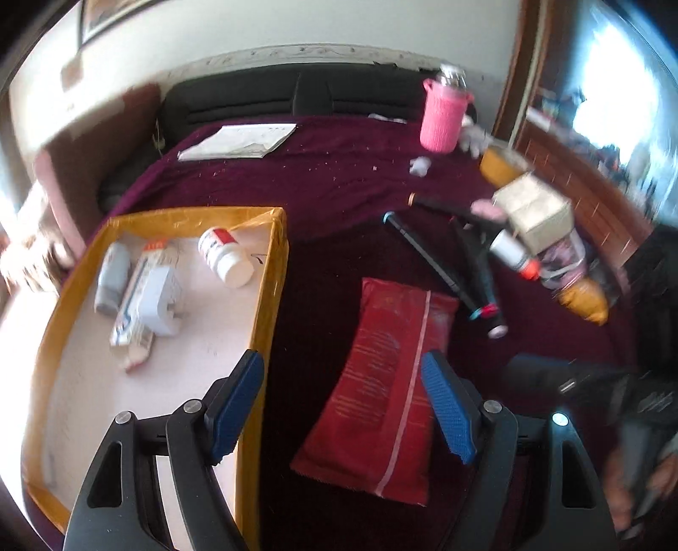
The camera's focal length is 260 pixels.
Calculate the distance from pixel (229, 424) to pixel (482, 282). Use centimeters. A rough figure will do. approximately 23 centimeters
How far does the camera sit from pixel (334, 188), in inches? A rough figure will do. approximately 13 inches
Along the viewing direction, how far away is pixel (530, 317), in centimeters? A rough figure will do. approximately 21 centimeters
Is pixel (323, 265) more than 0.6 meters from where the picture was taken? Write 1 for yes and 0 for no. 0
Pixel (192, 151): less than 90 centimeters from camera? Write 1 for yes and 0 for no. 1
